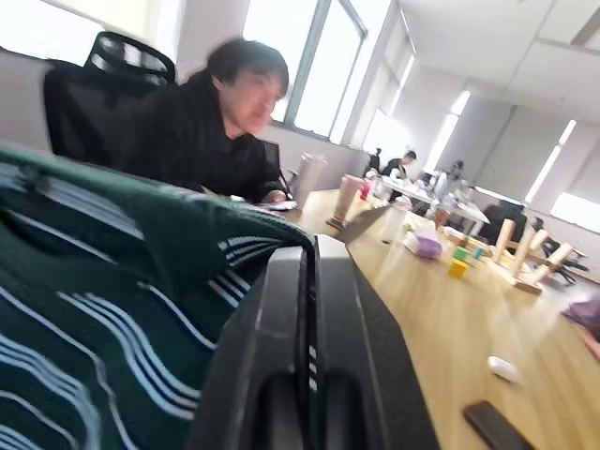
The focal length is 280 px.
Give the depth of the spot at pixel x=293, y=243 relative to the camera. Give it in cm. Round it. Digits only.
10
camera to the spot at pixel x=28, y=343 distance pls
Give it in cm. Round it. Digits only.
14
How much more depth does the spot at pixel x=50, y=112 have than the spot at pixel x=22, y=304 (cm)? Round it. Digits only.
71
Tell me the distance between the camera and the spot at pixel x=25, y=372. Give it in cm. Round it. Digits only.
14
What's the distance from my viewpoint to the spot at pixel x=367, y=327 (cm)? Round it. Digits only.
6
